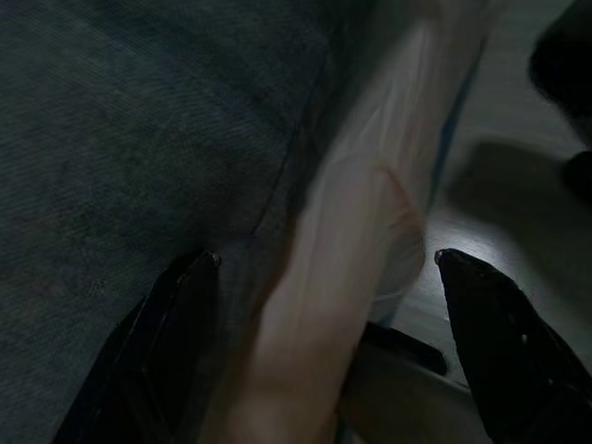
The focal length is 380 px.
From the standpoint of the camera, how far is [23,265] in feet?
0.28

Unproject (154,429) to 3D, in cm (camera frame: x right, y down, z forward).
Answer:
(-2.7, 4.0, 7.2)

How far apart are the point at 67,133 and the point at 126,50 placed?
0.96 inches

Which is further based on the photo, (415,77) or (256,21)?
(415,77)

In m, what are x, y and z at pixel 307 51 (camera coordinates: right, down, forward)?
(0.004, -0.055, 0.123)

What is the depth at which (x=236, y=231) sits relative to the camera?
0.388 feet

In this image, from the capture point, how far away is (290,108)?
12.3 centimetres

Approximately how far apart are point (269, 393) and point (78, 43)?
14.0 cm

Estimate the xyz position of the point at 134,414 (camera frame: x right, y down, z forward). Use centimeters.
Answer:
(-3.0, 3.6, 6.9)

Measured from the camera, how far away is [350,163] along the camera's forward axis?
0.632ft

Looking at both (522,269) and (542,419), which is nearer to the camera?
(542,419)

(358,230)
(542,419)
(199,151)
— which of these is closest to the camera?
(542,419)

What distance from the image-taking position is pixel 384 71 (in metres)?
0.21

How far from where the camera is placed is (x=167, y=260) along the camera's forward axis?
0.354 feet

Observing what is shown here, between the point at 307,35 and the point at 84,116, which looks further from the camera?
the point at 307,35

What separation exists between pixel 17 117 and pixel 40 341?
52mm

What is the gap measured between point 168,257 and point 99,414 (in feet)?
0.17

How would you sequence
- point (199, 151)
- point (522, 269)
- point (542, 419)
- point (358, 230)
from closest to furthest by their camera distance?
point (542, 419)
point (199, 151)
point (358, 230)
point (522, 269)

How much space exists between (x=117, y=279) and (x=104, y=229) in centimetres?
1.4

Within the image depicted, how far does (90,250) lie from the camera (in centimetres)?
9.1

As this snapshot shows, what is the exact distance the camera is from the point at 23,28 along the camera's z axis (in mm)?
84

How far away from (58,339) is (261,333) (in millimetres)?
74

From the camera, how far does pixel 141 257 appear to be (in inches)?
3.91
